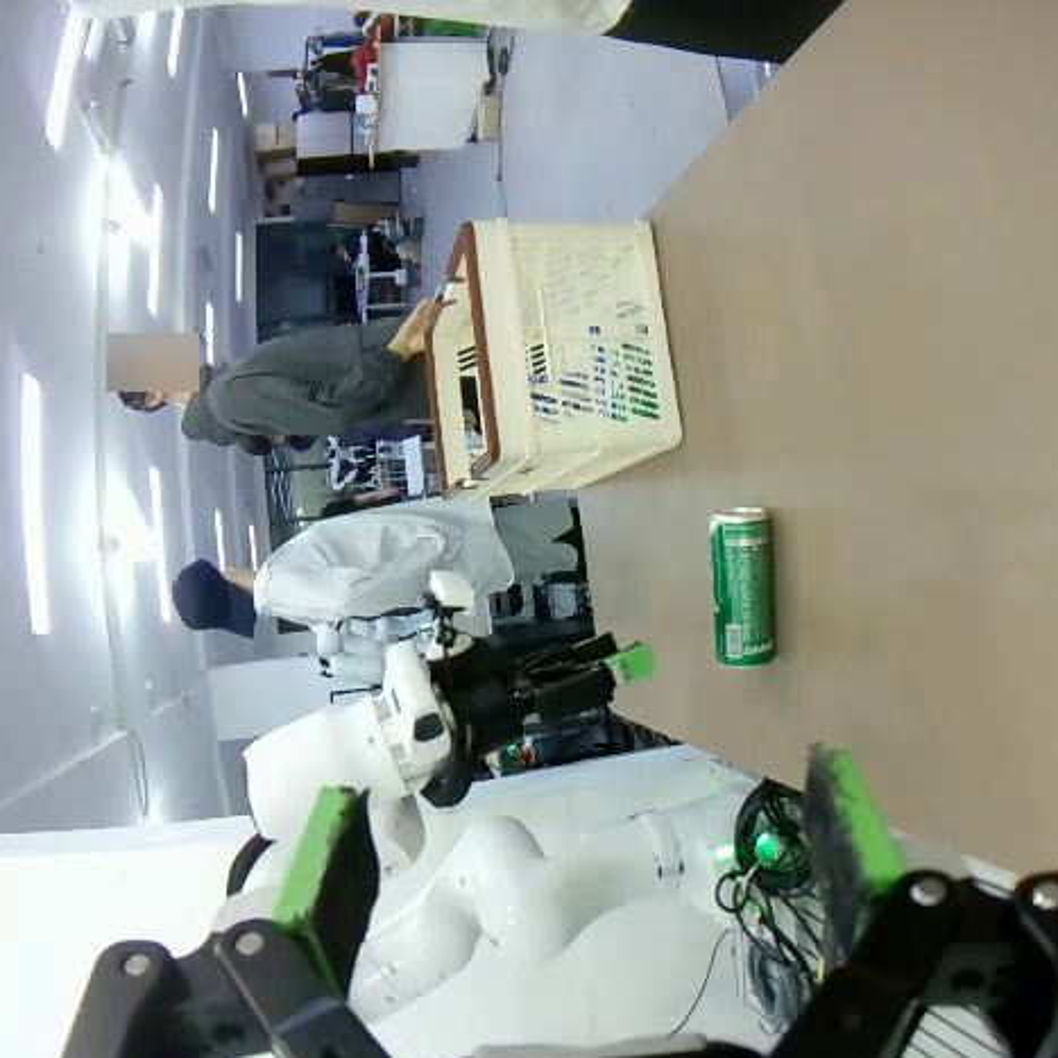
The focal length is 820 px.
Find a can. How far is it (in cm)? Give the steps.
Pixel: (746, 585)
Edge pixels: (741, 508), (745, 666)
Size in the image = √((745 − 741)² + (666 − 508)²) = 158 px
Real size ≈ 13.2 cm
Distance from the camera = focal length × real size / size in the image = 820 × 13.2 / 158 = 68.5 cm
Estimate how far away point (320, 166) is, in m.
5.386
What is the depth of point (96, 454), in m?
3.578
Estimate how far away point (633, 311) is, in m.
0.823
